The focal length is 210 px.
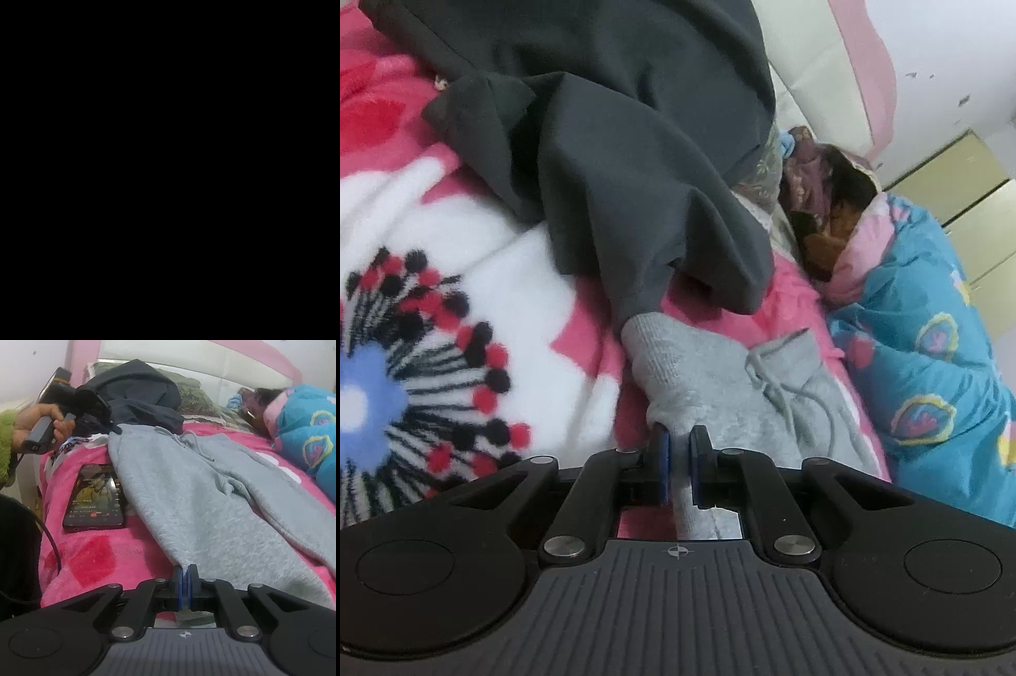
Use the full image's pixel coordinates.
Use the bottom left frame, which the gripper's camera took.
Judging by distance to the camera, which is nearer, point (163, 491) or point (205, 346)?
point (163, 491)

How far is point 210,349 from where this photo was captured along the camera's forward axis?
87.3 centimetres

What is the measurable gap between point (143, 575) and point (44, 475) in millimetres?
374

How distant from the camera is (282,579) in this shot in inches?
6.08

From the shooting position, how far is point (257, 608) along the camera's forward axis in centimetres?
7.5

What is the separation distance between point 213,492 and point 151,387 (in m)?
0.529

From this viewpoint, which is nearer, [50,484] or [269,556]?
[269,556]

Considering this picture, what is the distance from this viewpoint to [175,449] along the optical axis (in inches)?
16.22

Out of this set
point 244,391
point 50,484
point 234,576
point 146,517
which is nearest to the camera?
point 234,576

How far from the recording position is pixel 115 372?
0.583 meters

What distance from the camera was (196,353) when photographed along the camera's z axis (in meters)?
0.862

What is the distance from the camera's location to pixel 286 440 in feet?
1.991

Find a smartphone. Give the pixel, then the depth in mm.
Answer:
[96, 497], 271 mm

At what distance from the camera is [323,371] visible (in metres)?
1.294

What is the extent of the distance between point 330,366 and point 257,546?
2358 mm

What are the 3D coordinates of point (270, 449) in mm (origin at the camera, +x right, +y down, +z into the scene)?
(355, -211, 666)

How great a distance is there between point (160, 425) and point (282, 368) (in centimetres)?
119.8

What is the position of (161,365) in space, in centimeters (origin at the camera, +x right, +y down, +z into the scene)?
(-4.4, -66.6, 83.8)

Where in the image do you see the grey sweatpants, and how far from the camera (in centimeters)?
(204,506), 24.4 centimeters

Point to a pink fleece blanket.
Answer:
[96, 552]
